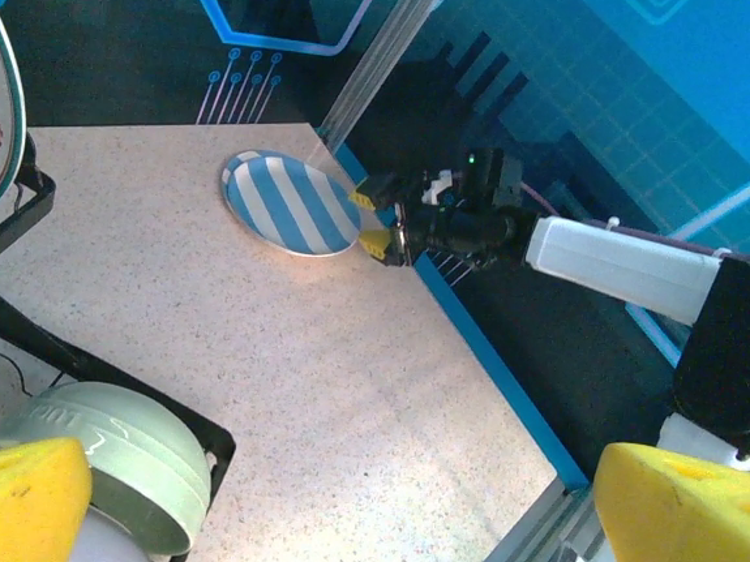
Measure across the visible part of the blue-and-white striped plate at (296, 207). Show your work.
Real size: about 22.0 cm
Edge pixels: (225, 170), (355, 239)
Size in pixels = sqrt((355 - 225)^2 + (239 - 170)^2) = 147 px
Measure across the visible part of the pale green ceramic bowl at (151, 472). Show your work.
Real size: about 13.3 cm
Edge pixels: (38, 397), (204, 514)
Size in pixels = sqrt((204 - 38)^2 + (514 - 397)^2) = 203 px
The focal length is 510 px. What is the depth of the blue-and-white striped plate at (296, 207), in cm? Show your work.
Distance from the camera = focal length * real size / size in pixels = 510 * 22.0 / 147 = 76.3 cm
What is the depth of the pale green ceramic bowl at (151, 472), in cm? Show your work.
Distance from the camera = focal length * real size / size in pixels = 510 * 13.3 / 203 = 33.4 cm
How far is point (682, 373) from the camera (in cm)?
37.6
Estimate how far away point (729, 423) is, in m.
0.351
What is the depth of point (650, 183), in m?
0.624
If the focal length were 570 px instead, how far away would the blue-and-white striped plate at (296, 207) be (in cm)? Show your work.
Distance from the camera = focal length * real size / size in pixels = 570 * 22.0 / 147 = 85.3 cm
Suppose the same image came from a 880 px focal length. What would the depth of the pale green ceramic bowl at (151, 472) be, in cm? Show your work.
Distance from the camera = focal length * real size / size in pixels = 880 * 13.3 / 203 = 57.7 cm
